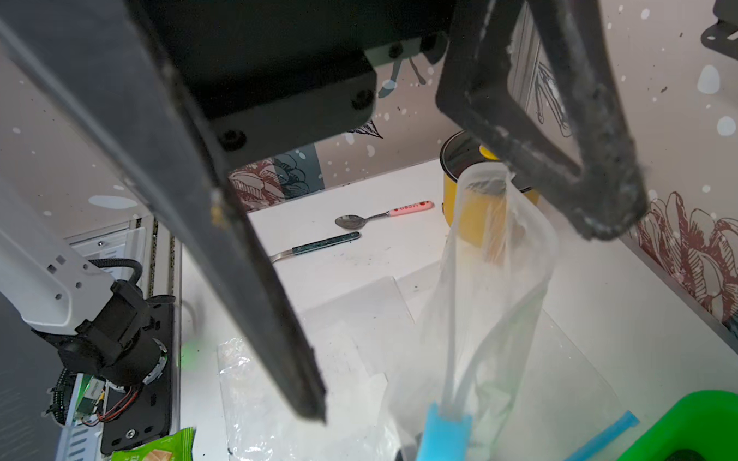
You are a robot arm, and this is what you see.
Is the spot at pixel [57, 441] nearer than 70 centimetres to the camera or not? Answer yes or no.
Answer: yes
Is the spot at pixel [96, 201] nearer than 40 centimetres to the camera or not? Answer yes or no.
Answer: no
Is the spot at pixel [159, 269] nearer than 100 centimetres to the camera or not? Answer yes or no.
Answer: yes
